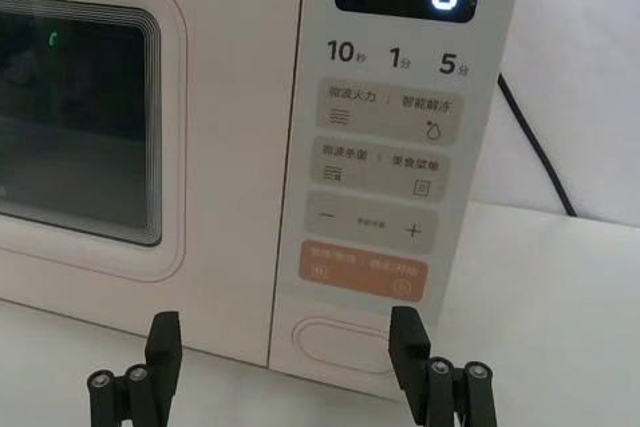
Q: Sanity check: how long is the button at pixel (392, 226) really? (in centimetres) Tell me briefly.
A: Probably 5.8 cm.
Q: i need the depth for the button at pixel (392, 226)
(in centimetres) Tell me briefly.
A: 23.7 cm from the camera.
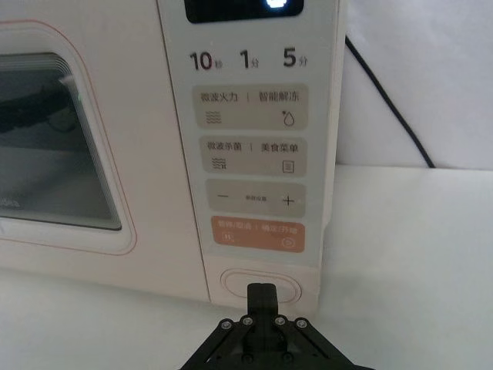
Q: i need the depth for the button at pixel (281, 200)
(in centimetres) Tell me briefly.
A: 17.3 cm from the camera.
